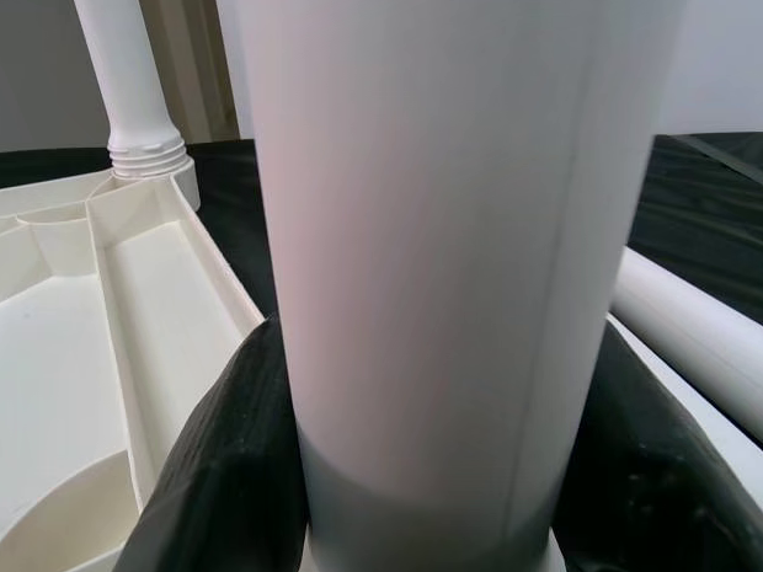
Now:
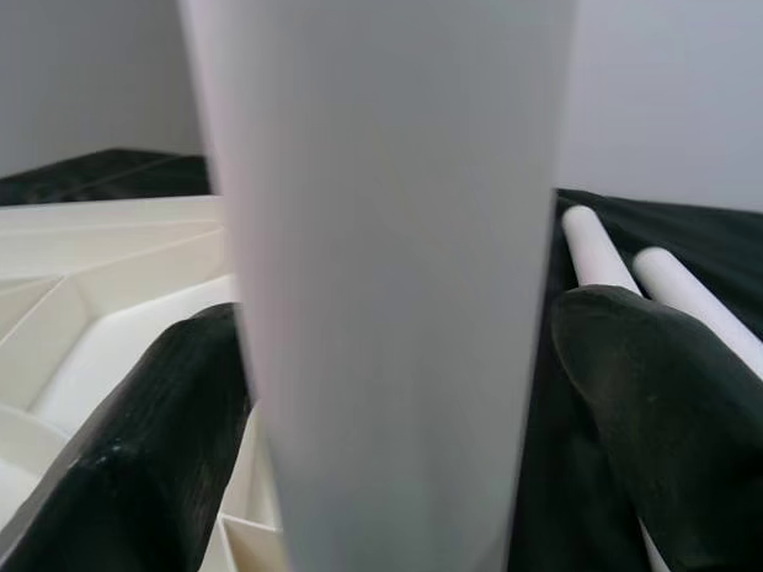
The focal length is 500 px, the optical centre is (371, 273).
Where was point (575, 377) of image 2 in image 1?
on the gripper
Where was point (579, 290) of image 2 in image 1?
on the gripper
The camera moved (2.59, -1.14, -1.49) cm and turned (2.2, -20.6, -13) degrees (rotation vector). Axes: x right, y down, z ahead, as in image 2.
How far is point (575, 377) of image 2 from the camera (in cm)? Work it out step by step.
Match in image 1: it moves with the camera, so can't triangulate
Estimated depth ≈ 9.0 cm
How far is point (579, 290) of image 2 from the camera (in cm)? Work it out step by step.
Match in image 1: it moves with the camera, so can't triangulate
Estimated depth ≈ 9.9 cm
